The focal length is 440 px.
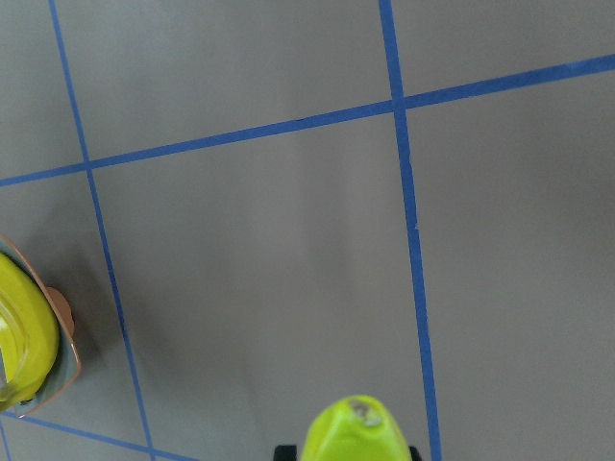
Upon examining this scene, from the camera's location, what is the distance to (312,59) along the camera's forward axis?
0.392 m

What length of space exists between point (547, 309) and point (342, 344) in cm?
18.6

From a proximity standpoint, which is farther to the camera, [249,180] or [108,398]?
[108,398]

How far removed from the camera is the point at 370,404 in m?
0.118

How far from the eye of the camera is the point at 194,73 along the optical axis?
453 mm

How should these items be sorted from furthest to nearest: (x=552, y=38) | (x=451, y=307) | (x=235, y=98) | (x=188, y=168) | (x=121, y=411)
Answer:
(x=121, y=411) > (x=188, y=168) > (x=235, y=98) > (x=451, y=307) > (x=552, y=38)

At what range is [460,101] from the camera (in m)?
0.344

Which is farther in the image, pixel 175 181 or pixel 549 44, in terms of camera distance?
pixel 175 181

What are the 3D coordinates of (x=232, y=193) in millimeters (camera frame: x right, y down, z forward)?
(-79, -37, 463)

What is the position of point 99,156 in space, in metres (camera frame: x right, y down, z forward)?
(-0.256, -0.090, 0.544)

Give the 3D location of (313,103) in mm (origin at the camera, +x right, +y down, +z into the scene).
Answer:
(5, -114, 400)

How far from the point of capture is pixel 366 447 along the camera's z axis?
0.112m

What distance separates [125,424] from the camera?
0.635 m

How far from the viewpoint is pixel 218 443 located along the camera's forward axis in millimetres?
553

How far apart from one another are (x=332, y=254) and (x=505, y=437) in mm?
219

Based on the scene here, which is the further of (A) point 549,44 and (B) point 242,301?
(B) point 242,301

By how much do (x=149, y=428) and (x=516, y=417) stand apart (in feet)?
1.564

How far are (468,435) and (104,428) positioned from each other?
0.535 meters

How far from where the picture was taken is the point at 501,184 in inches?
13.51

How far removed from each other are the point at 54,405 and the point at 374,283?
0.610 m

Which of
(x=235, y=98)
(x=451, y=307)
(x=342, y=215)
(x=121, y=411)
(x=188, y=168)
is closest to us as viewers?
(x=451, y=307)

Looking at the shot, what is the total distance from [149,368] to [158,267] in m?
0.147

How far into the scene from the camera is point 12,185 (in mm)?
641
